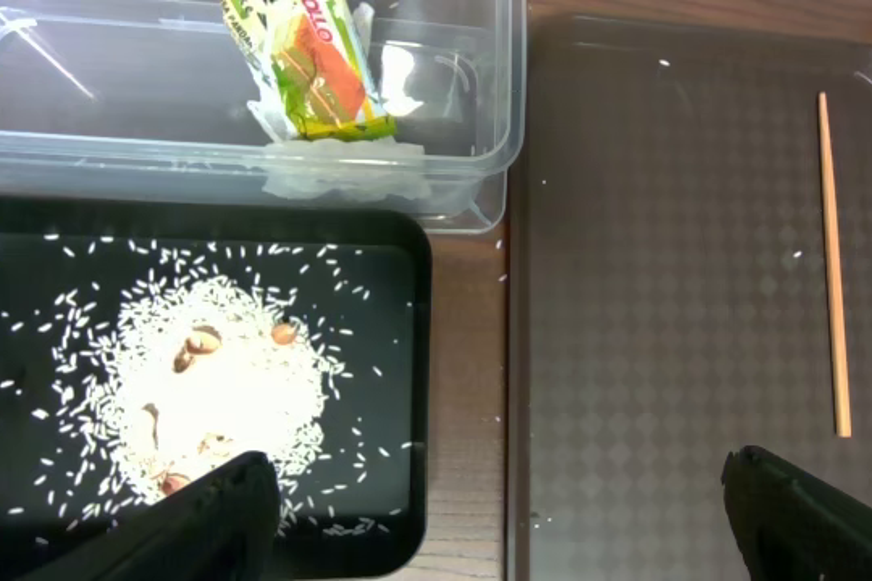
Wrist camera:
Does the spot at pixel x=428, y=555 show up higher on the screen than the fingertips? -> no
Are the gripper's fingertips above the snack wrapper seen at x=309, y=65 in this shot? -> no
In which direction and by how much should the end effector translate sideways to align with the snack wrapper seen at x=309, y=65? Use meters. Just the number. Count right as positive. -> -0.094
